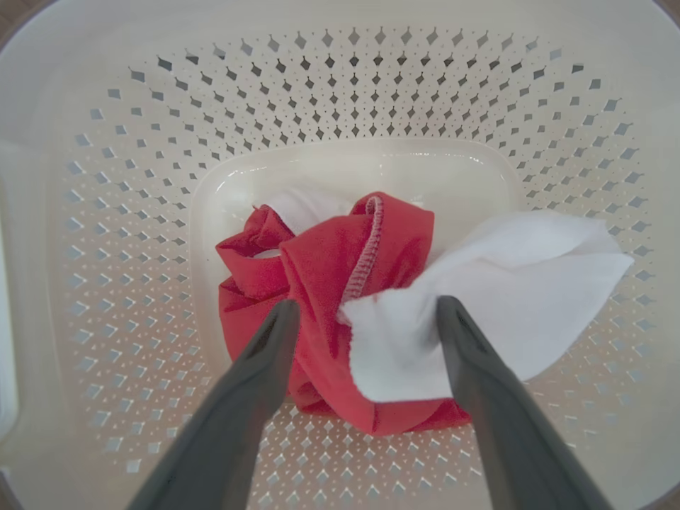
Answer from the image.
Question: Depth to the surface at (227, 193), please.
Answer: Roughly 25.3 cm

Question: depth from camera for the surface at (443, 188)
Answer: Roughly 23.9 cm

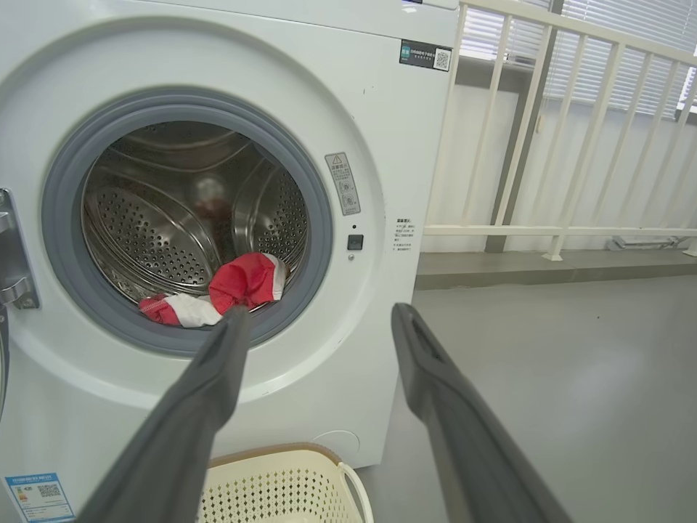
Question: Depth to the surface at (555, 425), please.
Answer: Roughly 85.6 cm

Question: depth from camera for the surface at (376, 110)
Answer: Roughly 43.0 cm

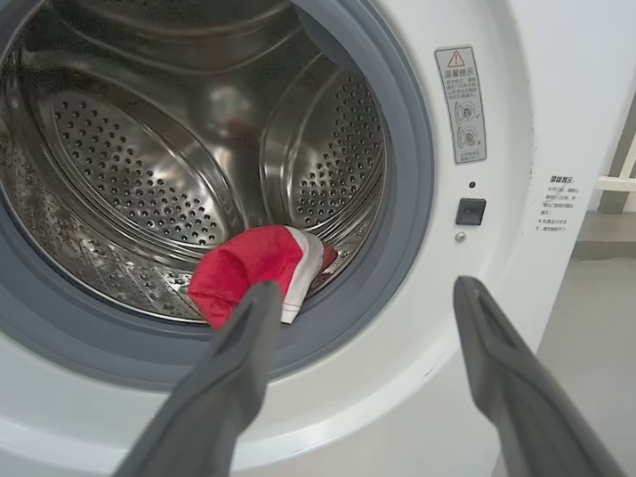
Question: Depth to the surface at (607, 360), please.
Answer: Roughly 88.8 cm

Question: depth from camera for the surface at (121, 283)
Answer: Roughly 62.6 cm

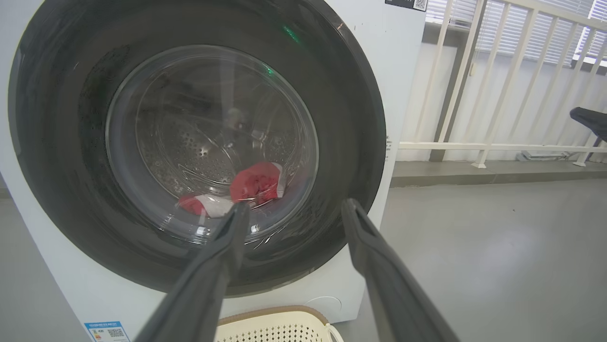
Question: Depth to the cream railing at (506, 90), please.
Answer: Roughly 143.5 cm

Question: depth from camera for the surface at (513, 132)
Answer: Roughly 162.3 cm

